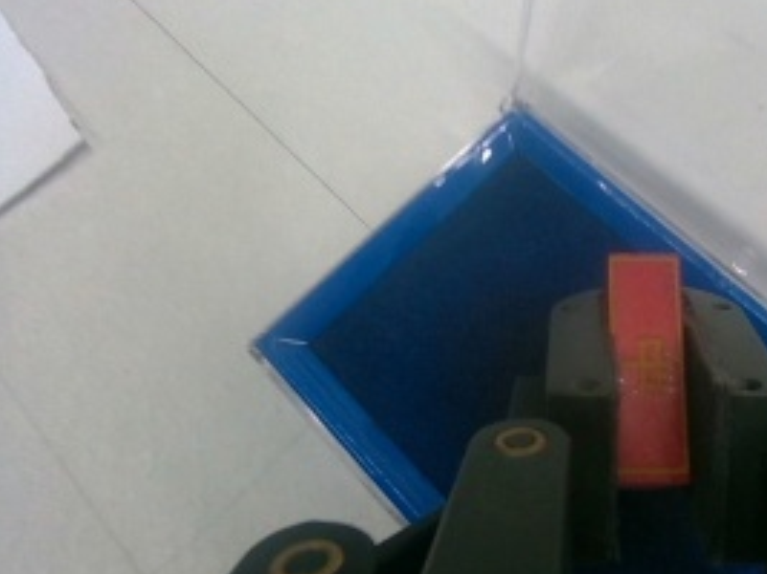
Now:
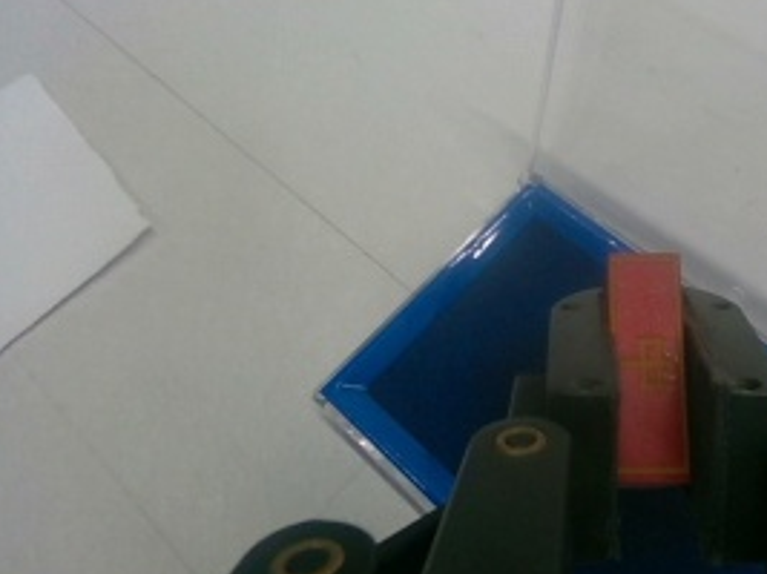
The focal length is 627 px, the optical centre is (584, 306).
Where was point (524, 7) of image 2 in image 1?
out of view
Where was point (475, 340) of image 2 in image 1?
[436, 293]
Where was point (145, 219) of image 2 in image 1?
[78, 132]
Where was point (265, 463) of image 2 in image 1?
[199, 418]
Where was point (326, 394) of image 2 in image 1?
[262, 349]
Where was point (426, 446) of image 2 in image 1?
[372, 414]
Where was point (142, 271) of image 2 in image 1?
[73, 191]
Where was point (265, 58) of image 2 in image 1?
out of view
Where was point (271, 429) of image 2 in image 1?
[208, 380]
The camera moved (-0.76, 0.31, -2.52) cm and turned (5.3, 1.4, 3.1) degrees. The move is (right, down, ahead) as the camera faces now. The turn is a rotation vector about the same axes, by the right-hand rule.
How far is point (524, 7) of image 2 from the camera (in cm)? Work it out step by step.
Match in image 1: out of view, so can't triangulate
Estimated depth ≈ 23.2 cm
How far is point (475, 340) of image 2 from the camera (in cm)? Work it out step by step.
Match in image 1: (436, 293)
Lens distortion: small
Without the rotation = (436, 293) rotated by (-5.3, -1.4, -3.1) degrees = (420, 360)
Parallax in x = 420 − 475 = -55 px
Pixels from centre = 420 − 584 = -164 px
Depth = (focal length × move right − pixels from centre × move ahead) ÷ parallax = (627 × (-0.76) − (-164) × (-2.52)) ÷ (-55) = (-476.52 − 413.28) ÷ (-55) = -889.8 ÷ (-55) = 16.2 cm
